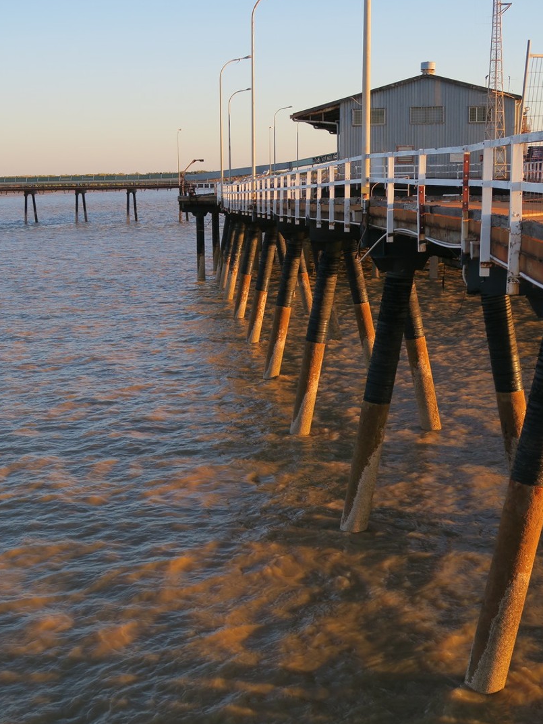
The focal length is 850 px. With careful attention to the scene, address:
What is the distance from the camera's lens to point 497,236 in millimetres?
6665

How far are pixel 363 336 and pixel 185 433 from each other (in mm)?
4317

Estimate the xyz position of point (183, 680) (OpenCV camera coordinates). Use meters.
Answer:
(-0.73, 2.63, 7.07)

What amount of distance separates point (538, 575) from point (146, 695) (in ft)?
13.3

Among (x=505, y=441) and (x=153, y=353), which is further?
(x=153, y=353)

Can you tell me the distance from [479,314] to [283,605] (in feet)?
56.1

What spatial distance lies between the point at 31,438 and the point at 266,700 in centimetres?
830

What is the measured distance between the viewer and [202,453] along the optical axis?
42.4ft

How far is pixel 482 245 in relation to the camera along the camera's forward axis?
675 centimetres

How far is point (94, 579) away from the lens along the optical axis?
8.94m

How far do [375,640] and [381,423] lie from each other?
9.59 feet

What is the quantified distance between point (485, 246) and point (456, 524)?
4.22 m

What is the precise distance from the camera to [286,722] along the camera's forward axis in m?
6.48

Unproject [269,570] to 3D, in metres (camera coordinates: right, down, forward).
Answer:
(-0.02, 2.17, 8.89)

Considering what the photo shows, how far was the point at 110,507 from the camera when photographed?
35.8 feet

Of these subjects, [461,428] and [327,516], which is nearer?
[327,516]

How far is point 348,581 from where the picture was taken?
8.55 meters

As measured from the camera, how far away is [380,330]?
9.91 m

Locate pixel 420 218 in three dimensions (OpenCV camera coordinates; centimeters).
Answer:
(153, -147, 880)

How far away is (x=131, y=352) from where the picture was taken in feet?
69.9

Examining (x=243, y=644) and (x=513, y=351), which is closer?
(x=243, y=644)

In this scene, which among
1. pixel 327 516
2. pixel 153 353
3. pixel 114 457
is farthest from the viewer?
pixel 153 353

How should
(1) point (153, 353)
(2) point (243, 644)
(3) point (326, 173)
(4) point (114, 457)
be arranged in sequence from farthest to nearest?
(3) point (326, 173), (1) point (153, 353), (4) point (114, 457), (2) point (243, 644)
